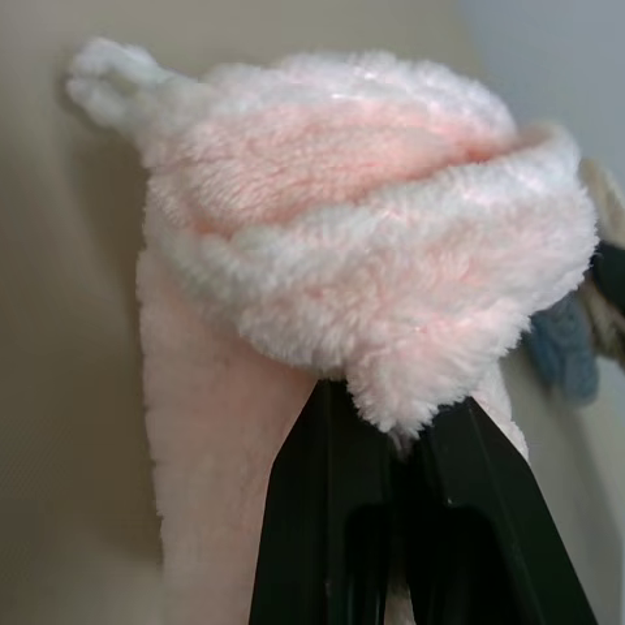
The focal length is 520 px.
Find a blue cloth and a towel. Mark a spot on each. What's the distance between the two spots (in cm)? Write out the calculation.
Blue cloth: pixel (559, 339), depth ≈ 35.3 cm
Towel: pixel (358, 222), depth ≈ 6.6 cm
Difference in the image plane ≈ 16.1 cm
Depth difference = 35.3 - 6.6 = 28.7 cm
Straight-line distance = sqrt(difference in the image plane^2 + depth difference^2) = sqrt(16.1^2 + 28.7^2) = 32.9 cm
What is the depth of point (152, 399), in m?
0.108
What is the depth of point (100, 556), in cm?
9.7
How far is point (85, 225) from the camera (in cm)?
11.9
